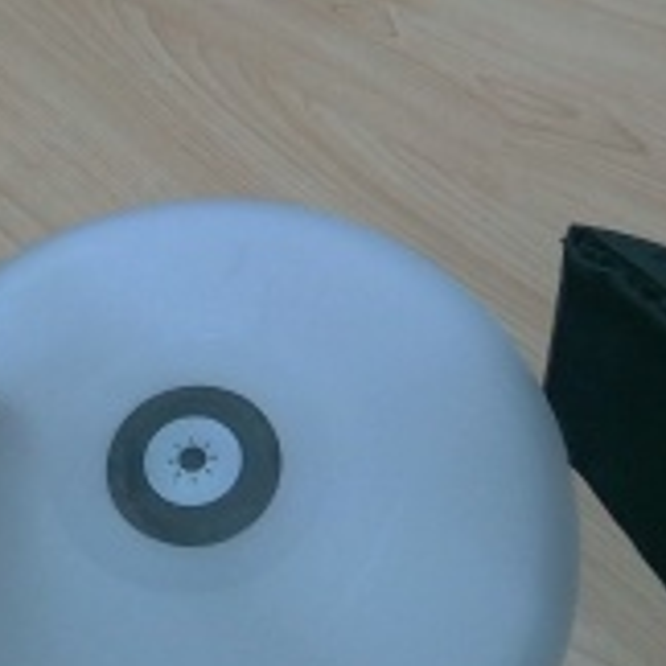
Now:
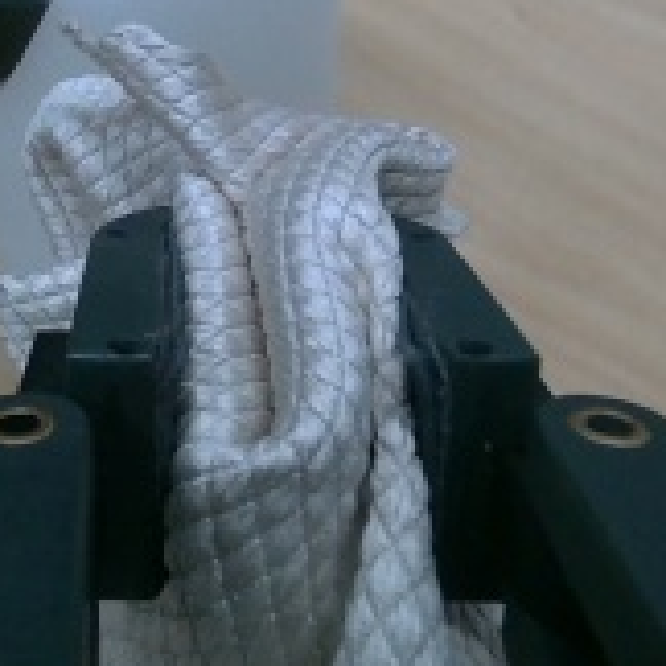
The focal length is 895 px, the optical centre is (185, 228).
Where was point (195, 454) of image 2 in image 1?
out of view
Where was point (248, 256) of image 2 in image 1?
out of view
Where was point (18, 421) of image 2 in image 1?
on the gripper
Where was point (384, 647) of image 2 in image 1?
out of view
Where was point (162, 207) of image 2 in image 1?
out of view
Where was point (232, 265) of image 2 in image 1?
out of view
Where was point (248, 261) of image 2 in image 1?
out of view
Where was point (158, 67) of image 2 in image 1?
out of view
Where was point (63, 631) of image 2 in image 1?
on the gripper
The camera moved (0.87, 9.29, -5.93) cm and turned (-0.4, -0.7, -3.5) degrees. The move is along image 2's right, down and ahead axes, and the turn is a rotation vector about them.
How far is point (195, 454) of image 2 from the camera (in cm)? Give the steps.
Match in image 1: out of view, so can't triangulate
Depth ~ 8.0 cm
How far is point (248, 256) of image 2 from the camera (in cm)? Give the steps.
Match in image 1: out of view, so can't triangulate
Depth ~ 9.9 cm
